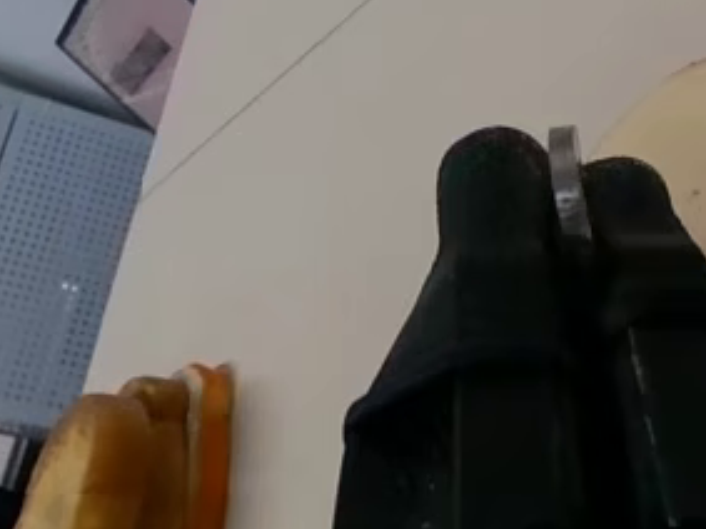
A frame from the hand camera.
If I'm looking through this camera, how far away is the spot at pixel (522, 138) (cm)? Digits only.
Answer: 9
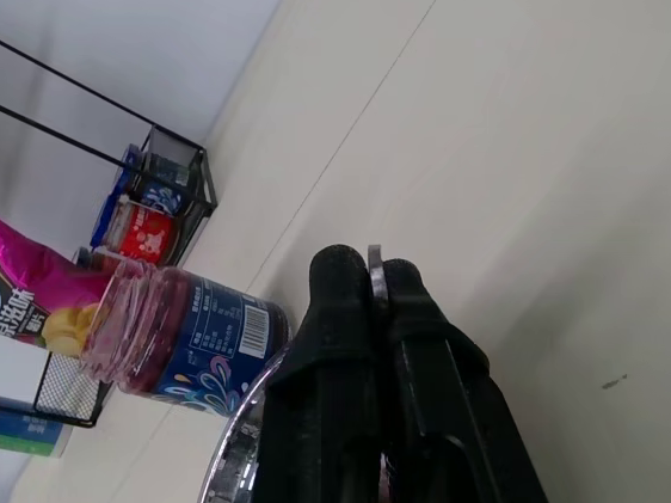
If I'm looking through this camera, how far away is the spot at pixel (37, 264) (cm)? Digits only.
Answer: 47
